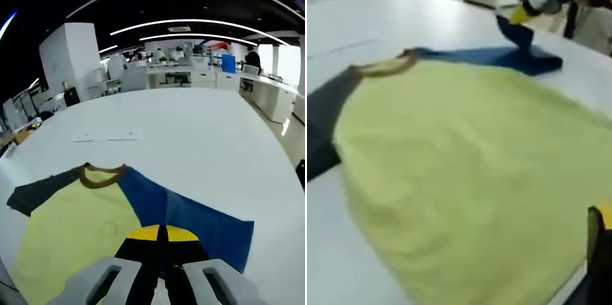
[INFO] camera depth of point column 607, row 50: 206.9 centimeters
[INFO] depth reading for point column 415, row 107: 34.2 centimeters
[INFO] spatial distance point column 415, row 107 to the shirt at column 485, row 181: 14.4 centimeters
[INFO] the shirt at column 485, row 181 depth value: 26.5 centimeters
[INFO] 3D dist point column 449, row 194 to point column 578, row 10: 84.0 centimeters
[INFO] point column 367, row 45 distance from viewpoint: 50.2 centimeters
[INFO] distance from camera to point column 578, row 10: 75.6 centimeters
